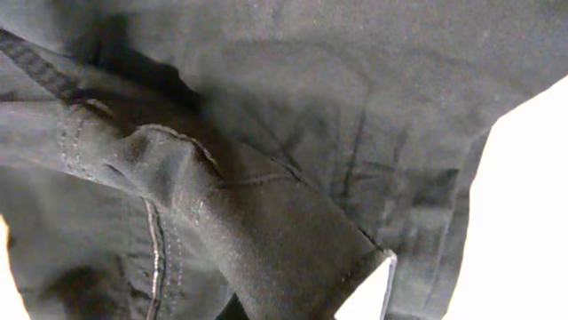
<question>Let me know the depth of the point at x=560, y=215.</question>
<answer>0.128 m</answer>
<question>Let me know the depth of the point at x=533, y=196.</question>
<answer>0.127 m</answer>
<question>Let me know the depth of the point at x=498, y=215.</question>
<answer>0.135 m</answer>
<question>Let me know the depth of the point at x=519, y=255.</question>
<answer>0.139 m</answer>
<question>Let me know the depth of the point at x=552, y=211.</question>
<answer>0.128 m</answer>
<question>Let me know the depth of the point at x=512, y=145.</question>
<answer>0.124 m</answer>
